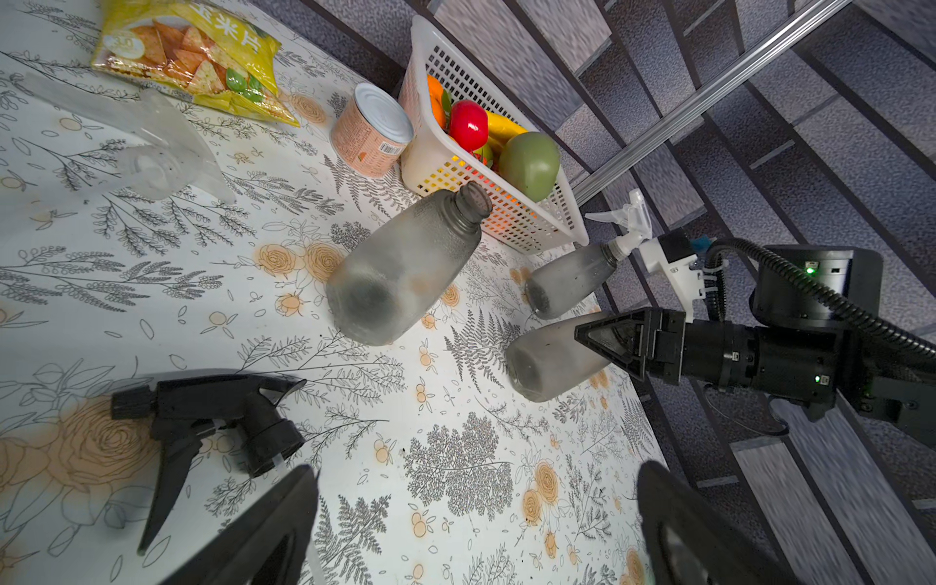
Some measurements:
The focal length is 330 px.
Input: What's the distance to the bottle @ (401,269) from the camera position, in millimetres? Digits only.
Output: 235
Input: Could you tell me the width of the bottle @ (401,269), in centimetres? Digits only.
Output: 6.6
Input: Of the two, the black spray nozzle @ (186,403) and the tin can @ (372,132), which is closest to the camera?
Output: black spray nozzle
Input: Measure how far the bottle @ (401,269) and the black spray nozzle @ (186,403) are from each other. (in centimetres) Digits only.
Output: 14.0
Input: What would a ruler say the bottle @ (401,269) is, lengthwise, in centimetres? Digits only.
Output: 15.9
